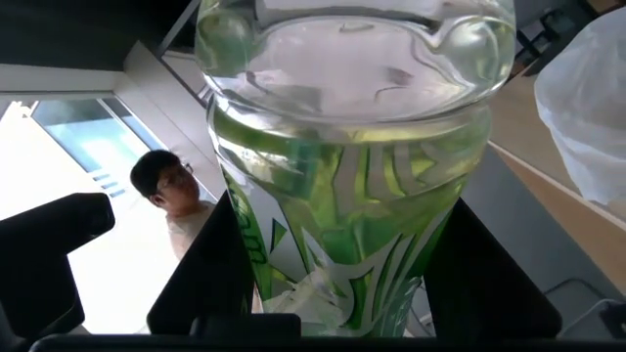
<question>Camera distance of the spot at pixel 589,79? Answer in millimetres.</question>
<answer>380</answer>
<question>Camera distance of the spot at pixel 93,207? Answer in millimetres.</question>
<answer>196</answer>
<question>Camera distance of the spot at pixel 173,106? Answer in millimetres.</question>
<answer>2008</answer>
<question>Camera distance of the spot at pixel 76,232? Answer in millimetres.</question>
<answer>188</answer>
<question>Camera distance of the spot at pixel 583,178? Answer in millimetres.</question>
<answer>319</answer>
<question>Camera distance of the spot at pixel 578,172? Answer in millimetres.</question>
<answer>328</answer>
